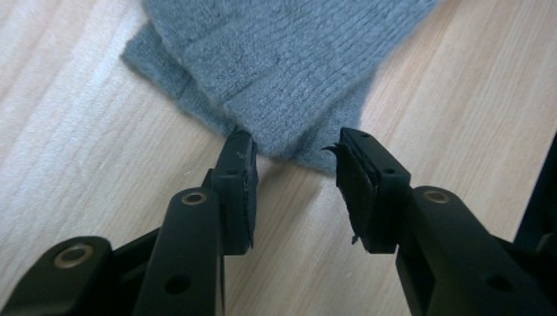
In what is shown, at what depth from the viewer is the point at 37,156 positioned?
0.098 metres

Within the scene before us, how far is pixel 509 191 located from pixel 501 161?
1.6 centimetres

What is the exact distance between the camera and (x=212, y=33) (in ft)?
0.352

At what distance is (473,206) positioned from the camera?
5.42 inches

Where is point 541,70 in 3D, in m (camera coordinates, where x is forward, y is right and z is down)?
(0.152, 0.141, -0.047)

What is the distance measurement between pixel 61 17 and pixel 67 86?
2.5 centimetres

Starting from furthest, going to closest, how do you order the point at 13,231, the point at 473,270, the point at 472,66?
the point at 472,66 → the point at 13,231 → the point at 473,270

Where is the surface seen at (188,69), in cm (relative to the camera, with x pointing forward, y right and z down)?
(10.5, -3.3, -3.3)

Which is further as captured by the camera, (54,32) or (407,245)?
(54,32)

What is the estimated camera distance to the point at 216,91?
96 mm

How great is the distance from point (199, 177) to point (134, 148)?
2.6 centimetres

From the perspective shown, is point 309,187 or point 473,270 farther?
point 309,187

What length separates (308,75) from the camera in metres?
0.100

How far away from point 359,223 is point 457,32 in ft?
0.386

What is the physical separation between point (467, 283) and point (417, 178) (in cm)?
8.9

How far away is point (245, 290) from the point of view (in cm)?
11.1

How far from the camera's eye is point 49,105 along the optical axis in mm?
100

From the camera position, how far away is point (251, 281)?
0.366 ft

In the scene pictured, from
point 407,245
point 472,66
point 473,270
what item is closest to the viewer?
point 473,270

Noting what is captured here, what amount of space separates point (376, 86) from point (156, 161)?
9.8cm

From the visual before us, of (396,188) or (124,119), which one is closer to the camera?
(396,188)

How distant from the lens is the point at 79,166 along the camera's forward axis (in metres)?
0.101

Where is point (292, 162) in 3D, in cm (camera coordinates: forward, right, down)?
(11.8, 0.6, 0.2)
